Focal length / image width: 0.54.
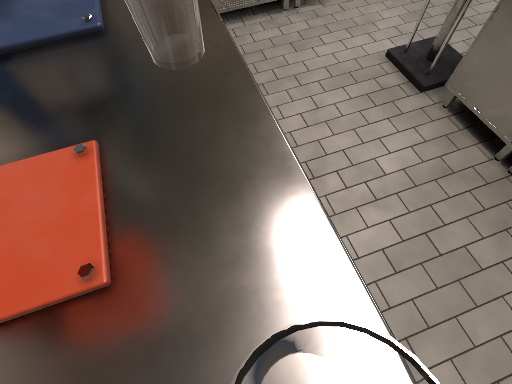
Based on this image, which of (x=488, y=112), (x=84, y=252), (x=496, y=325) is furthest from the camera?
(x=488, y=112)

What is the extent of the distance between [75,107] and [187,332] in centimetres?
25.7

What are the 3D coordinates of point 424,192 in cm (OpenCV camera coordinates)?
(74.1, 0.2, 124.8)

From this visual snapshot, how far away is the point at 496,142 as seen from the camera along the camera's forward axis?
1.37 metres

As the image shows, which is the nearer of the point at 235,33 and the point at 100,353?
the point at 100,353

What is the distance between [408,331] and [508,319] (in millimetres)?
353

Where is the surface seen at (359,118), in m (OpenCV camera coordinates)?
(0.541, -0.384, 1.482)

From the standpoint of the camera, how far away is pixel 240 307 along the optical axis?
0.631 feet

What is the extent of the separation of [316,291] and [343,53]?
188.6 cm

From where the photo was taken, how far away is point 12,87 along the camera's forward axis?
0.32 m

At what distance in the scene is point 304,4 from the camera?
2.06 metres

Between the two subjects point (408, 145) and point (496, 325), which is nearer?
point (496, 325)

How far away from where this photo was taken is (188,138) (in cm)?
27.0

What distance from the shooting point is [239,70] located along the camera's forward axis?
1.043 feet

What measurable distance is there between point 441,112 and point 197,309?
1710mm

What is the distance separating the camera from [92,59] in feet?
1.11

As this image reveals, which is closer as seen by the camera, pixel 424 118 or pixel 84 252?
pixel 84 252

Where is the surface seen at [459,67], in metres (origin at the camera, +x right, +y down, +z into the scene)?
(0.938, -0.574, 1.308)

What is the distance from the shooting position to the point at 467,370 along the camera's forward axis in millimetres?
915

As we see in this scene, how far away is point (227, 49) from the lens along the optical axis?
338 millimetres

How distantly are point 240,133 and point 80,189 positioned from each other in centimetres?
14.6

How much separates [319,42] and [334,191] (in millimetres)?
1112

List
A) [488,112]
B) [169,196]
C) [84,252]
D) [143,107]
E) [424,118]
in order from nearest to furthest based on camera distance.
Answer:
[84,252]
[169,196]
[143,107]
[488,112]
[424,118]
